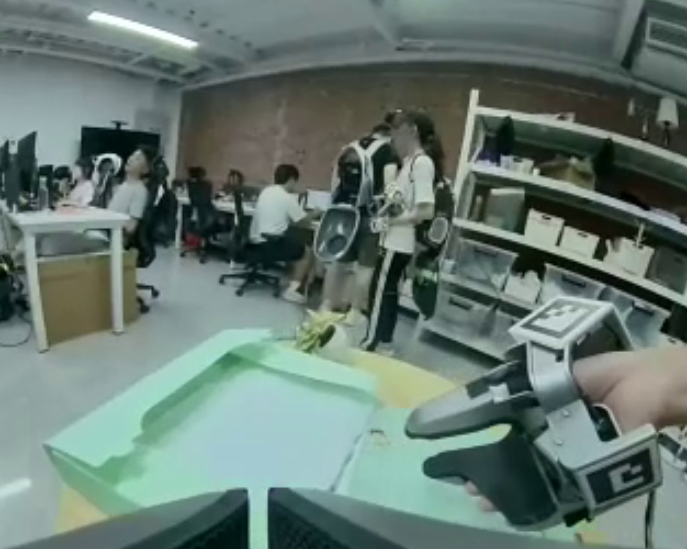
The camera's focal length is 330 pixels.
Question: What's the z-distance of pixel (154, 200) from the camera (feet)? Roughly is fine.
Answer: Approximately 7ft.

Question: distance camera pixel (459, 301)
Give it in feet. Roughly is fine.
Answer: Approximately 9ft.

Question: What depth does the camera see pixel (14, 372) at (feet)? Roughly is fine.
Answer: Approximately 4ft.

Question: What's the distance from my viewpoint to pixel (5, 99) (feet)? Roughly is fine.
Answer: Approximately 9ft.

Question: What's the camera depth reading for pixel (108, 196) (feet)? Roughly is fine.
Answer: Approximately 9ft.

